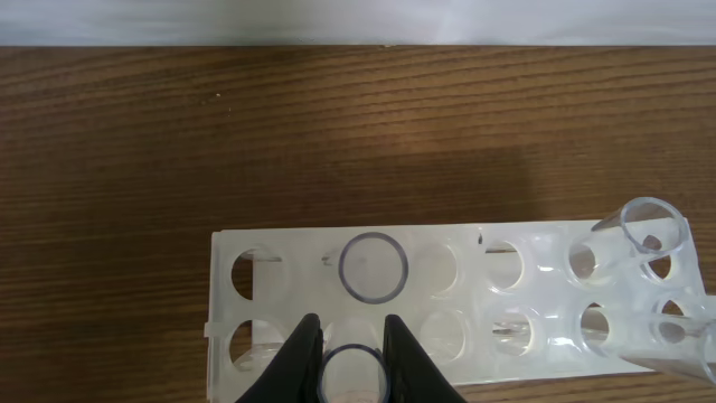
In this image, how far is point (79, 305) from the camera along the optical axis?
194mm

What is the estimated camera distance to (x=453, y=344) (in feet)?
0.407

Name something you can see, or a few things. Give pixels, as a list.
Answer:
- clear plastic rack (448, 326)
- upright test tube (355, 382)

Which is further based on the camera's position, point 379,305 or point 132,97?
point 132,97

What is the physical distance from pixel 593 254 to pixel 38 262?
0.880 feet

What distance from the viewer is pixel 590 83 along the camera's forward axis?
260 mm

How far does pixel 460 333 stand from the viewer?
4.90 inches

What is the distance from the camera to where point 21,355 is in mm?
186

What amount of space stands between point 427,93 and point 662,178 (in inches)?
6.80

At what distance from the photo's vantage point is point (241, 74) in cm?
23.5

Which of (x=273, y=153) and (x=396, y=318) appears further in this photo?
(x=273, y=153)

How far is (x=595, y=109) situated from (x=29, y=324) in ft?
1.226

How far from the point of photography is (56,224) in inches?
7.99

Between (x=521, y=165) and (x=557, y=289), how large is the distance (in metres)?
0.130

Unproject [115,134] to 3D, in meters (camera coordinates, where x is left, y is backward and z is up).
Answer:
(0.143, -0.219, 0.041)

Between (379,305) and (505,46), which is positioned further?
(505,46)

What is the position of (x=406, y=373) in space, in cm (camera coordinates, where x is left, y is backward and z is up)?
(-1.0, -6.7, -3.2)

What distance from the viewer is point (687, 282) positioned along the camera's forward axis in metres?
0.132
